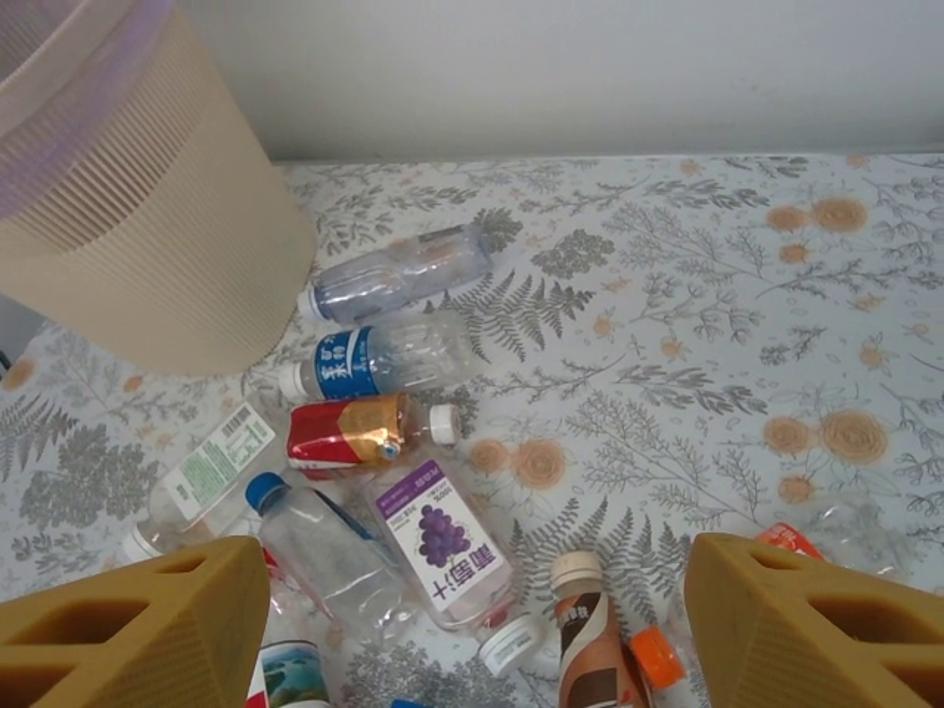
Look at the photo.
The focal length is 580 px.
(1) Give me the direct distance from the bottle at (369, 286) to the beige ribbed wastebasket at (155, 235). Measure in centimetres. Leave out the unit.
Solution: 17.3
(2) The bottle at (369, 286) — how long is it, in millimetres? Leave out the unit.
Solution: 184
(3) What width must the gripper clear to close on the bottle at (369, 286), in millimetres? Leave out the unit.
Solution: 53
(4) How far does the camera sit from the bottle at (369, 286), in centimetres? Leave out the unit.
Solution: 52.2
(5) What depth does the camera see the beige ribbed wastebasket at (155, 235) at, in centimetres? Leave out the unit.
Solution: 42.7
